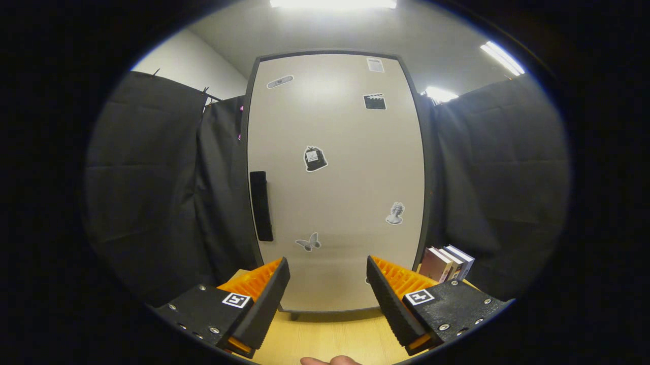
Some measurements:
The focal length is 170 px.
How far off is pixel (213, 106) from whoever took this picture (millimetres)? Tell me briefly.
Measured from the camera, pixel (213, 106) is 871 mm away.
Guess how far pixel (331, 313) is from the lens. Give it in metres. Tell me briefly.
The distance from the camera to pixel (331, 313) is 0.332 m.
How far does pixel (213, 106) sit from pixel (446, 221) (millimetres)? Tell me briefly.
The vector from pixel (446, 221) to pixel (213, 106) has a length of 1895 mm.
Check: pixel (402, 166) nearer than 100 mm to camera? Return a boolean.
false
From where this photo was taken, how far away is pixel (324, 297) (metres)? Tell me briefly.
In camera coordinates, pixel (324, 297) has a depth of 0.324 m.
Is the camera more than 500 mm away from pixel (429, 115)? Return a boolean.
true
